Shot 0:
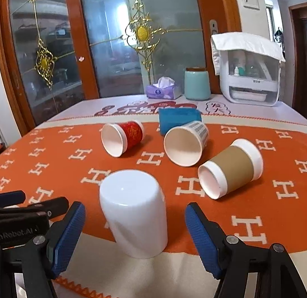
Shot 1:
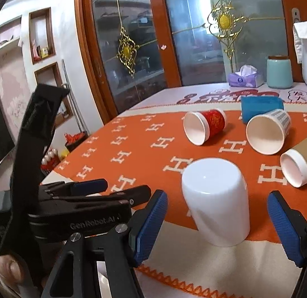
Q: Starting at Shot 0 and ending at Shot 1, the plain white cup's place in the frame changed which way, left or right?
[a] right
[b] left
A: [a]
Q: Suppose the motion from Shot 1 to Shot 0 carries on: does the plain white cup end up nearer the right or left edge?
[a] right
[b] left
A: [b]
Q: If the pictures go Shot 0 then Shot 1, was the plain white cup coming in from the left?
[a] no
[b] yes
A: [b]
